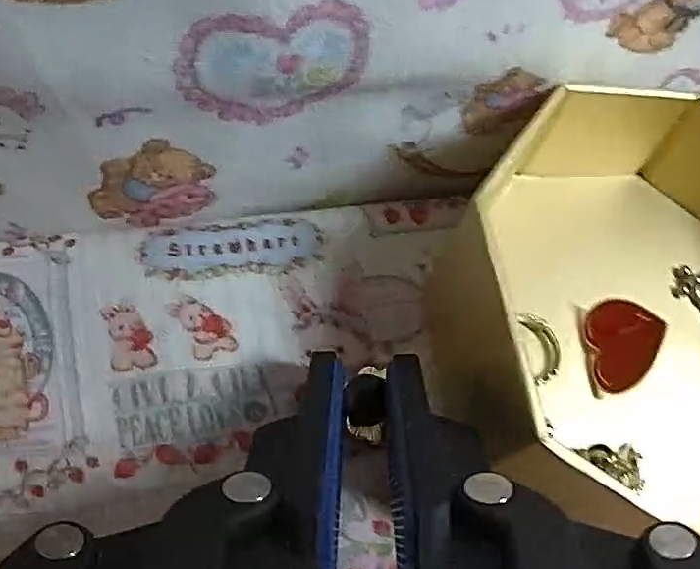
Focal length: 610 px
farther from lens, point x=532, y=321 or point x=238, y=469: point x=532, y=321
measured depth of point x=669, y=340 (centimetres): 15.4
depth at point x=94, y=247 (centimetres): 13.2
